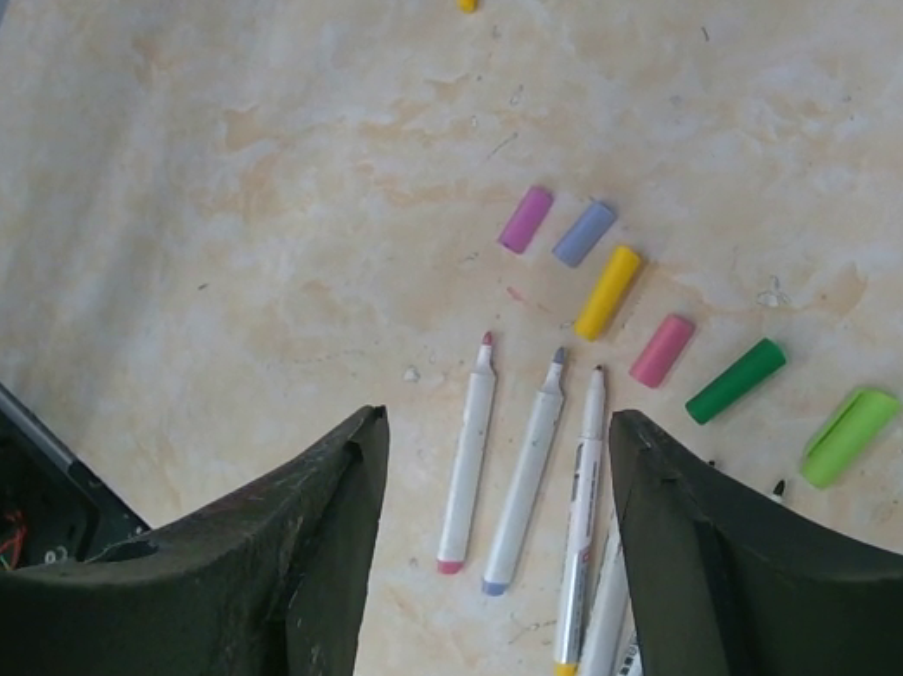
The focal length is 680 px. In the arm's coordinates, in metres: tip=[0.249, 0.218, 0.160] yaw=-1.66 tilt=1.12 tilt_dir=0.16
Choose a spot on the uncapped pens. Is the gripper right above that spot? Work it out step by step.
Uncapped pens: at (528, 469)
Where the gripper would land: (662, 437)
Offset right in the image ≈ -0.057 m
Offset up in the image ≈ -0.013 m
Image right, in the arm's axes = (cos(yaw), sin(yaw)) = (cos(-1.66), sin(-1.66)) = (-0.089, -0.996)
Image up, in the arm's axes = (-sin(yaw), cos(yaw)) = (0.996, -0.089)
Move = offset right · image right + offset up · image up = -0.057 · (-0.089, -0.996) + (-0.013) · (0.996, -0.089) = (-0.008, 0.058) m
Goal = tip + move = (0.249, 0.218) + (-0.008, 0.058) = (0.241, 0.276) m
Distance to move = √((-0.008)² + 0.058²) = 0.059 m
Lined up (within 0.02 m)? 0.059 ≥ 0.02, so no
